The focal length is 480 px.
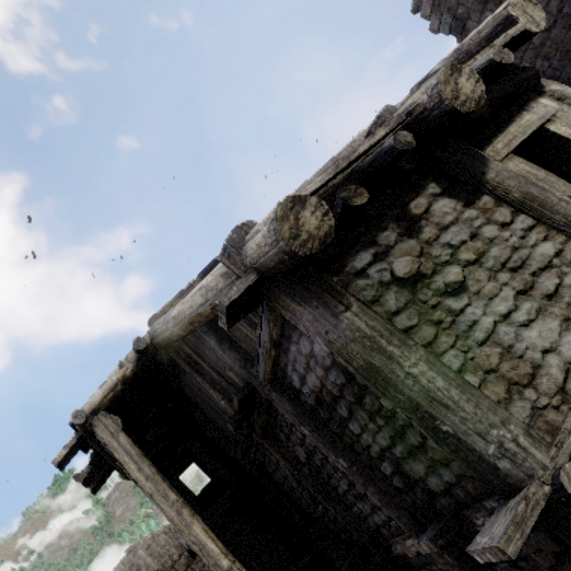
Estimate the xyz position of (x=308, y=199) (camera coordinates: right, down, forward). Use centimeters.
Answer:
(17, -72, 431)

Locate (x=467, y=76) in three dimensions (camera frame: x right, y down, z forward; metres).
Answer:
(1.85, -2.13, 5.55)

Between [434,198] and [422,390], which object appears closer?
[422,390]

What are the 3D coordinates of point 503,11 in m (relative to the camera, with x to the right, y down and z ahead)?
(2.66, -3.35, 6.79)

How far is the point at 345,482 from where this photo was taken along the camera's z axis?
7102mm

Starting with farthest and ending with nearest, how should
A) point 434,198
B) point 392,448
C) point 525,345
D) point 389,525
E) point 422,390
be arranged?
point 389,525
point 434,198
point 392,448
point 525,345
point 422,390

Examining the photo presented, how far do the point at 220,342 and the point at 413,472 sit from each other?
3216mm

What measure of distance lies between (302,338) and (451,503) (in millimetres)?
2294

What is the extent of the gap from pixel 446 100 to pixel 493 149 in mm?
1225

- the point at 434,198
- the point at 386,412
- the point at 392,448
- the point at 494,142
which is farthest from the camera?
the point at 494,142

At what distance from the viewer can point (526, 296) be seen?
4.86 metres

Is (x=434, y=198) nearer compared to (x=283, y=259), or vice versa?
(x=283, y=259)

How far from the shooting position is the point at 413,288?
4.87 meters

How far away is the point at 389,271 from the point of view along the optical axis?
498cm

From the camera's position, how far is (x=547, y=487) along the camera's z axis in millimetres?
3603

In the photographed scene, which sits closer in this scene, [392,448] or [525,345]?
[525,345]

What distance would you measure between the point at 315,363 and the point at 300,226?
72.0 inches

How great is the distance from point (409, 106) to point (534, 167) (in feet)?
5.40

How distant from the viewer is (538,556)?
14.1ft

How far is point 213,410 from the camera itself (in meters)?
10.4

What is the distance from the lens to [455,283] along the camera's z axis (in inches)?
189

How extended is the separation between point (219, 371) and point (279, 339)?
3.11 metres

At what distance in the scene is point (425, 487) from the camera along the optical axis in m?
5.19
